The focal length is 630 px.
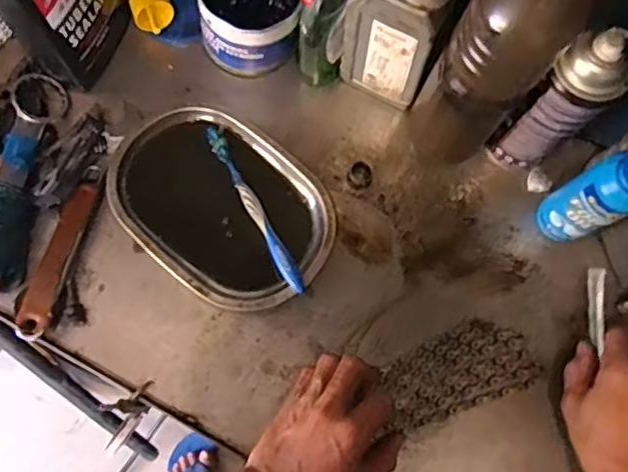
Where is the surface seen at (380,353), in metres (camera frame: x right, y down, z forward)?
(0.061, 0.107, 0.576)

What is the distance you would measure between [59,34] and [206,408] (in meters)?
0.356

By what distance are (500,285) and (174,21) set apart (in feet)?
1.385

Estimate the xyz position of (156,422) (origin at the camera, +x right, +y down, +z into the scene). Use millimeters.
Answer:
(-330, 389, 1297)

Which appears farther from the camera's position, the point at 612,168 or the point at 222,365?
the point at 222,365

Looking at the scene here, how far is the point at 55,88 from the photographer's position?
621 millimetres

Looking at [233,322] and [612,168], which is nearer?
[612,168]

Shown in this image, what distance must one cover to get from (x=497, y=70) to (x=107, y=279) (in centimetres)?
38.3

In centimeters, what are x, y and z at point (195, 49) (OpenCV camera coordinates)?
(-12.4, -19.5, 65.1)

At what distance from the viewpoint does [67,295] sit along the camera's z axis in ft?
1.845

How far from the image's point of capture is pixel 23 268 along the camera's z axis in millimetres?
576

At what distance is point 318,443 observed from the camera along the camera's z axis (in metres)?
0.482

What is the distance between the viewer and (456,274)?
1.974ft

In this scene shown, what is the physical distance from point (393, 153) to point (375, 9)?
0.514 feet

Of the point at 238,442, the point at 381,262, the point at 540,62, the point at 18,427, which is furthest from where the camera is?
the point at 18,427

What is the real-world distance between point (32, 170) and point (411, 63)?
36.7 centimetres

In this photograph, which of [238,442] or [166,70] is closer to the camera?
[238,442]

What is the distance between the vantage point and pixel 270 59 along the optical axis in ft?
2.044

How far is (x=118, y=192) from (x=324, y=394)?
270 mm

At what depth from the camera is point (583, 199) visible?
0.525 m

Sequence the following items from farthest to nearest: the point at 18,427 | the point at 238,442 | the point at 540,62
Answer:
the point at 18,427 > the point at 238,442 > the point at 540,62

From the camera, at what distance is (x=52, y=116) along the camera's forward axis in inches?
24.40

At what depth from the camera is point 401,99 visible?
2.027ft
